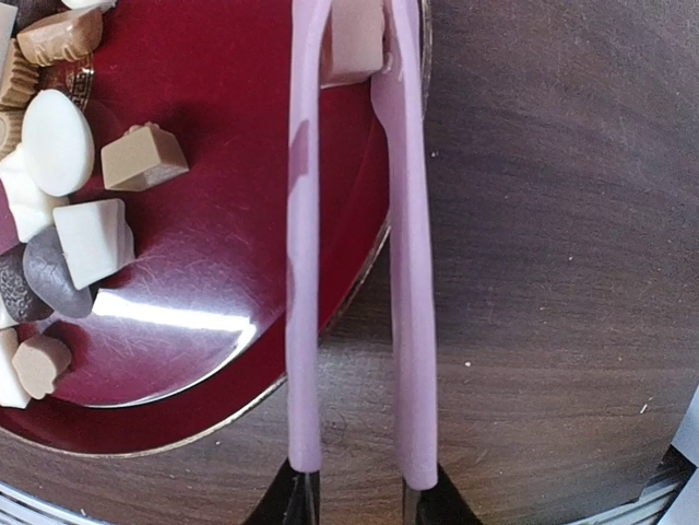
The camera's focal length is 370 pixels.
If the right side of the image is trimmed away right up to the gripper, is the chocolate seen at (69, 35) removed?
No.
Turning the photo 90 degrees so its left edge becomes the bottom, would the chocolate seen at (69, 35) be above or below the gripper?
Below.
